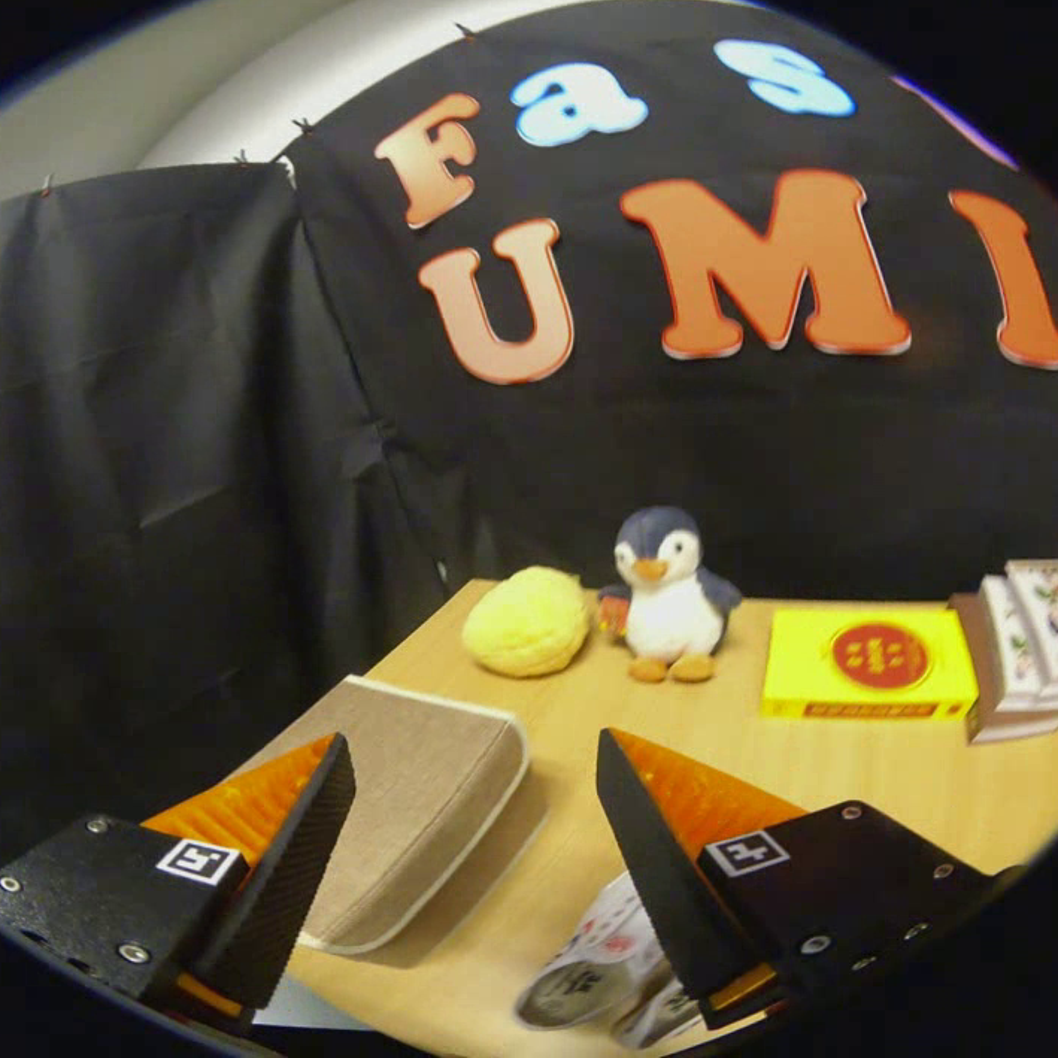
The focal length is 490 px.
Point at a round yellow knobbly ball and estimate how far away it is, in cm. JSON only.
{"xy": [526, 623], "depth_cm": 58.1}
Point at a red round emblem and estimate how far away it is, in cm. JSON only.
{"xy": [869, 664], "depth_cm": 38.9}
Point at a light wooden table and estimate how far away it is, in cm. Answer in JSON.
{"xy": [842, 758], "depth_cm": 32.9}
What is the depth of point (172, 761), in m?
0.752
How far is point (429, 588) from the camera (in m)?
1.185
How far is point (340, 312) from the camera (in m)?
1.035
